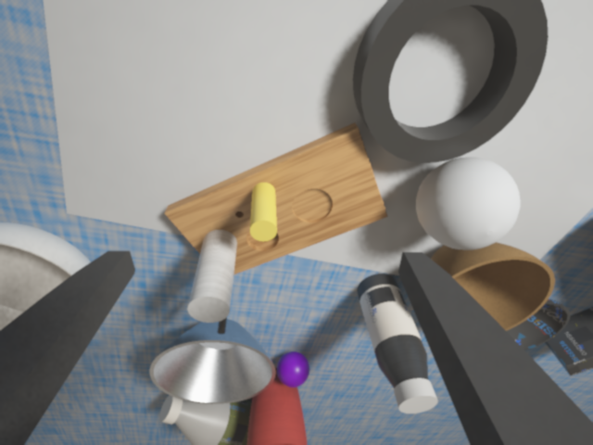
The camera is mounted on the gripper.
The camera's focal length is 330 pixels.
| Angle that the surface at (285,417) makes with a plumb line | 4° |
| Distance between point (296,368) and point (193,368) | 12 centimeters |
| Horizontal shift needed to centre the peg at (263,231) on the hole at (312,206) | 4 centimeters |
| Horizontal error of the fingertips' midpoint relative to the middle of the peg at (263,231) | 4 centimeters |
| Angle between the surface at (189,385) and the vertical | 32° |
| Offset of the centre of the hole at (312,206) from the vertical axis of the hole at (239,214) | 6 centimeters |
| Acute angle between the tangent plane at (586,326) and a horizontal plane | 90° |
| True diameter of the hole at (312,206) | 3 centimeters |
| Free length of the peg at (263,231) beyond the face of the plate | 5 centimeters |
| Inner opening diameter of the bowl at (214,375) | 12 centimeters |
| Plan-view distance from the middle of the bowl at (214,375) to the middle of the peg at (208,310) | 15 centimeters |
